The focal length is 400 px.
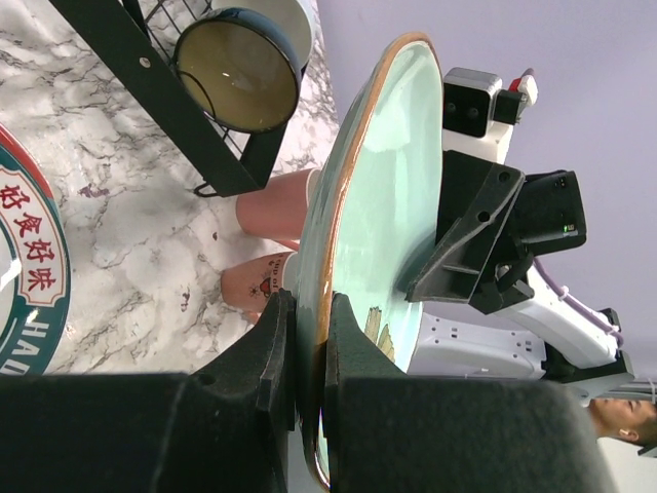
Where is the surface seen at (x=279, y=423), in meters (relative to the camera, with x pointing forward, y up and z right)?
(0.069, -0.030, -0.009)

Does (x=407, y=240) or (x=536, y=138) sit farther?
(x=536, y=138)

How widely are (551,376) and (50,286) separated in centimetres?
56.3

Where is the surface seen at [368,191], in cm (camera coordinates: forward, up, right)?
(19.1, 2.8, 1.7)

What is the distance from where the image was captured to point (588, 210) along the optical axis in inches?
29.07

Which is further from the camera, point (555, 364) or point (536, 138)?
point (536, 138)

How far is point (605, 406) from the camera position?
597 millimetres

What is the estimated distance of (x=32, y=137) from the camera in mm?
282

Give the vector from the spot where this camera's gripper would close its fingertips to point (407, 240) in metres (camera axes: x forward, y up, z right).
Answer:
(0.094, 0.025, 0.052)

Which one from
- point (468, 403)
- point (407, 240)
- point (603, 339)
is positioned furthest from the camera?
point (603, 339)

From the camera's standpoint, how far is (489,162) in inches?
11.24

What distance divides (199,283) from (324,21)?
0.64 metres

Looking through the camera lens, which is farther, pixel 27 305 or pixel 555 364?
pixel 555 364

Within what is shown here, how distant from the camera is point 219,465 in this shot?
0.146 feet

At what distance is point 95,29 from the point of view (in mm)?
286

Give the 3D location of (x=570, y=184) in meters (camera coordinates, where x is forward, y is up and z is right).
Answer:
(0.326, 0.055, 0.195)

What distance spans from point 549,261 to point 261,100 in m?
0.65

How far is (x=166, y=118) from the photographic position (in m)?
0.34

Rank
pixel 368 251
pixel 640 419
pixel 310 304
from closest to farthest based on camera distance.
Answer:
pixel 310 304 < pixel 368 251 < pixel 640 419

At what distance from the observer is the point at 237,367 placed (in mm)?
79

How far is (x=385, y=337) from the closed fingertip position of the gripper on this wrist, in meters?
0.10

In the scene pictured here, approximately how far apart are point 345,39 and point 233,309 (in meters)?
0.61

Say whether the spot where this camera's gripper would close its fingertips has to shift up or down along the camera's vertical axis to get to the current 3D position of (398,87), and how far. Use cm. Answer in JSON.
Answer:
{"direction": "up", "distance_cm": 9.1}

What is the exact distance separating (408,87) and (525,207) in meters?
0.21

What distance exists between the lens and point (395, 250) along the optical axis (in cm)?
23.3

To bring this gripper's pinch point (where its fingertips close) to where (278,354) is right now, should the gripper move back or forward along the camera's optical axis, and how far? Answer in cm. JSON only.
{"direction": "back", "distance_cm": 6.3}

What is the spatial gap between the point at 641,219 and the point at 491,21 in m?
0.44
